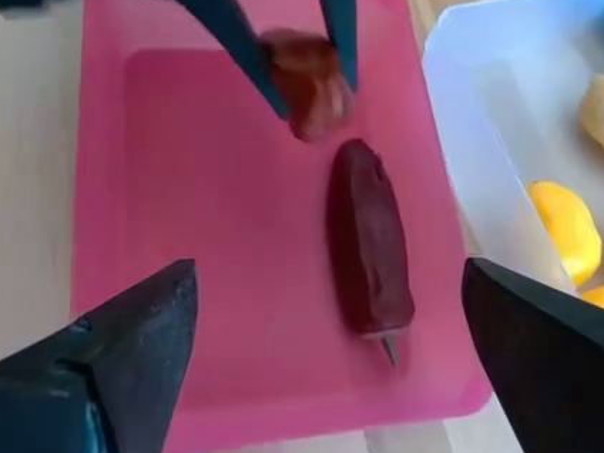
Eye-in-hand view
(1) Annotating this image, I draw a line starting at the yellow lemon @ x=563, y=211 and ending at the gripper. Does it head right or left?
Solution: Left
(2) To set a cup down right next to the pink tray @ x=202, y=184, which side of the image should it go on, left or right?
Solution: Left
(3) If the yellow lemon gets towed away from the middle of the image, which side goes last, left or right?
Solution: Left
